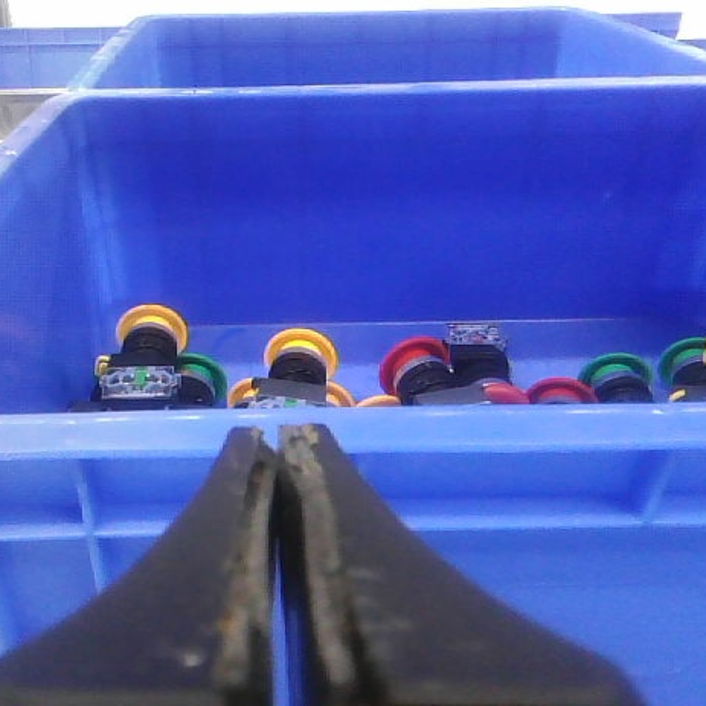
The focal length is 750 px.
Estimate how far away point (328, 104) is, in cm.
43.8
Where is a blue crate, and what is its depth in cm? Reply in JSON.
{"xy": [0, 57], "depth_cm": 121.8}
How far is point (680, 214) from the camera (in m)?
0.475
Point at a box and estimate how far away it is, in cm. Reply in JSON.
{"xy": [192, 51], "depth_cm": 73.2}
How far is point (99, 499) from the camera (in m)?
0.182
